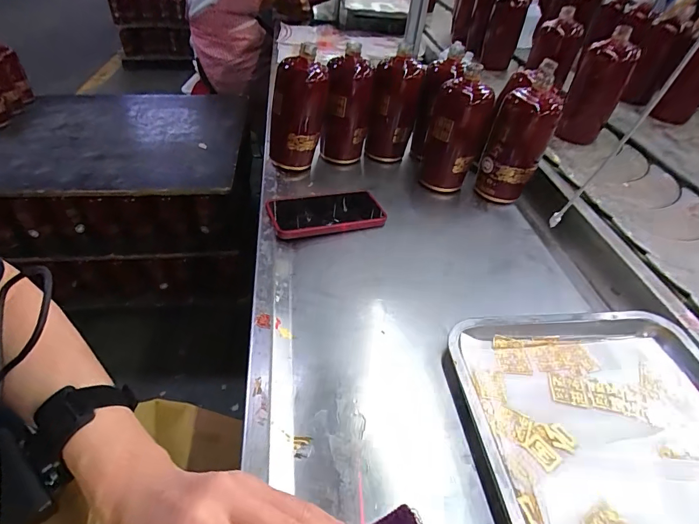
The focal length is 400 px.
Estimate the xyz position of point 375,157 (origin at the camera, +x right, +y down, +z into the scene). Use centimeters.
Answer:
(4.6, -19.8, 76.6)

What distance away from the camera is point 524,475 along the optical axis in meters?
0.353

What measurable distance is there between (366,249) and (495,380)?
23.5 centimetres

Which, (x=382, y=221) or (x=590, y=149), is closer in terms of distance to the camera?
(x=382, y=221)

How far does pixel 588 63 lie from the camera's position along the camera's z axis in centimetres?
79.9

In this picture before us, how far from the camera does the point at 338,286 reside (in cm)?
49.5

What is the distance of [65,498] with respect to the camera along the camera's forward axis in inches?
11.16

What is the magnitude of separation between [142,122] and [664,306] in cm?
133.0

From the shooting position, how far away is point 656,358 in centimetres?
45.3

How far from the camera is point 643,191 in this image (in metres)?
0.708

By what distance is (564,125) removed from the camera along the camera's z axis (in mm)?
852

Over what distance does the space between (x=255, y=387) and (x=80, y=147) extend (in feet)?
3.362

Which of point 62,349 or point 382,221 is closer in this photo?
point 62,349

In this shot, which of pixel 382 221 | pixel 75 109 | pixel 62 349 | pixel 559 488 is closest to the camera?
pixel 62 349

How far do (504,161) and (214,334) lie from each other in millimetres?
896

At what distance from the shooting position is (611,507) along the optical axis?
340mm

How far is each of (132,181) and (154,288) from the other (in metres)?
0.378

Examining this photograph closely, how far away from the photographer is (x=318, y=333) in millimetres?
444

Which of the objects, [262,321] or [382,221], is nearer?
[262,321]

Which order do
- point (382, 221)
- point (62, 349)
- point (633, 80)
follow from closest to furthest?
1. point (62, 349)
2. point (382, 221)
3. point (633, 80)

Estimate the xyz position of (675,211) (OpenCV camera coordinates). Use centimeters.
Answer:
(50.1, -7.8, 66.5)

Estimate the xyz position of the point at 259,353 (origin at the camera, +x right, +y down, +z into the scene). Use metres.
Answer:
(-0.095, 0.095, 0.409)
